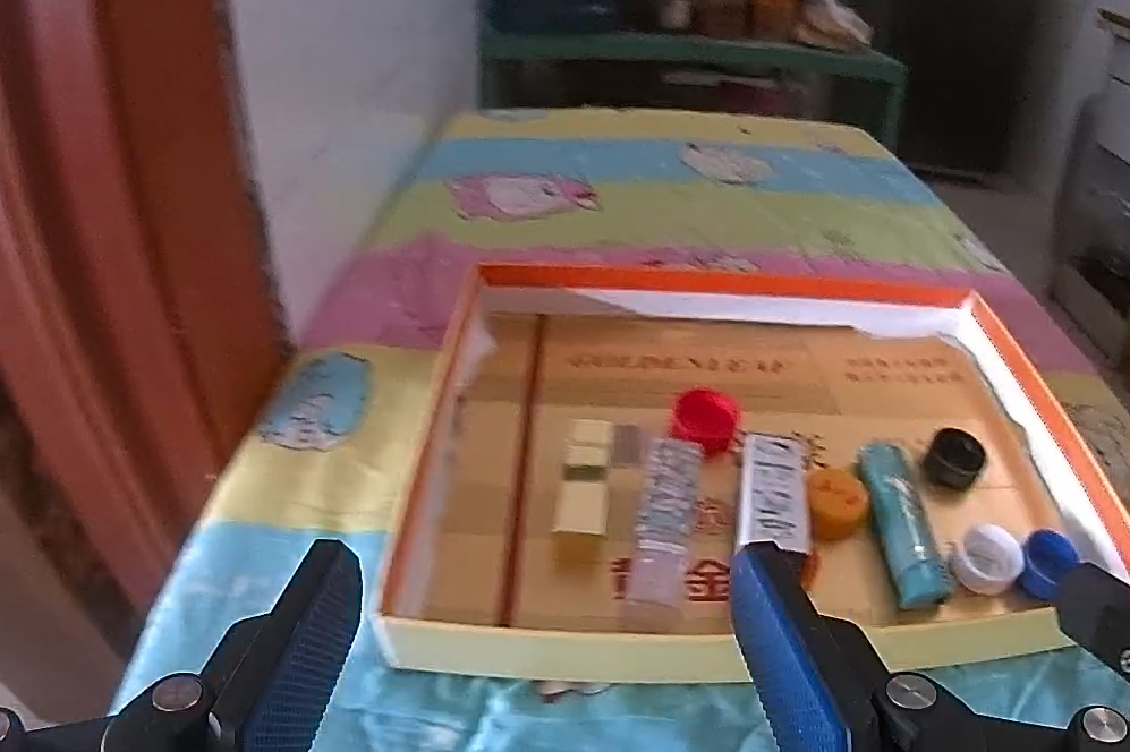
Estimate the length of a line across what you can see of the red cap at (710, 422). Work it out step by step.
Real size ≈ 3.0 cm
Endpoints: (674, 402), (733, 436)
Size in the image = √((733 − 674)² + (436 − 402)²) = 68 px
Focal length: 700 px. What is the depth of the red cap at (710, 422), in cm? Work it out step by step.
Distance from the camera = focal length × real size / size in the image = 700 × 3.0 / 68 = 30.9 cm
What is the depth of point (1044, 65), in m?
1.822
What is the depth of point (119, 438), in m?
0.300
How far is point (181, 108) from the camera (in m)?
0.251
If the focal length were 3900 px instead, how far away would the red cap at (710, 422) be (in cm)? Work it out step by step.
Distance from the camera = focal length × real size / size in the image = 3900 × 3.0 / 68 = 172.1 cm
